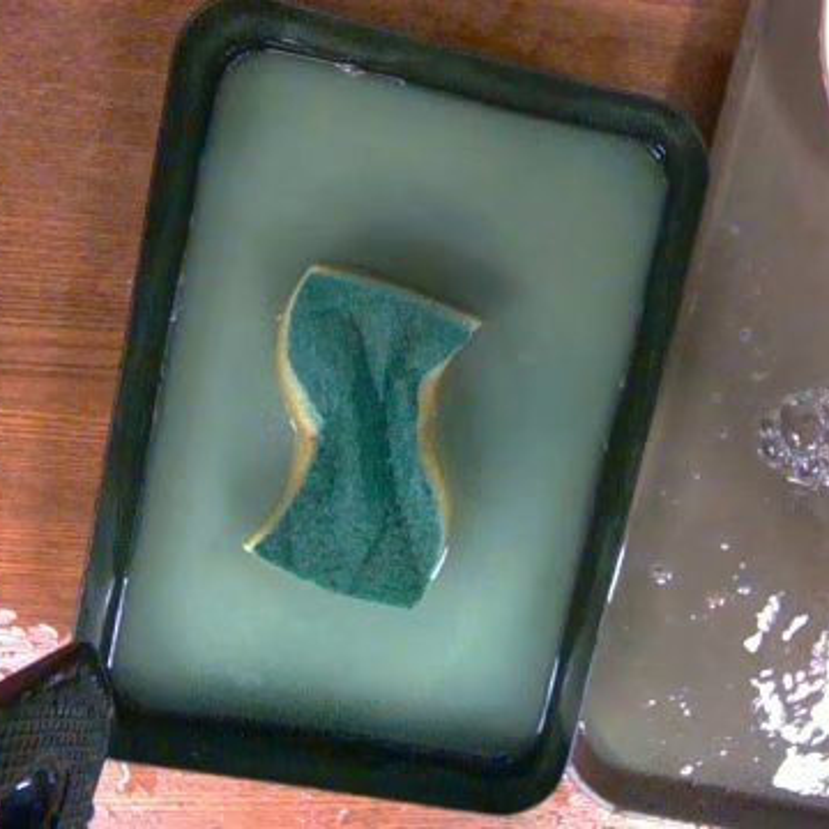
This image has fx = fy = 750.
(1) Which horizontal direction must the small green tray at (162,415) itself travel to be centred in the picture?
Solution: Right
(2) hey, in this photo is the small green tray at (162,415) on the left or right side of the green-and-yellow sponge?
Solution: Left
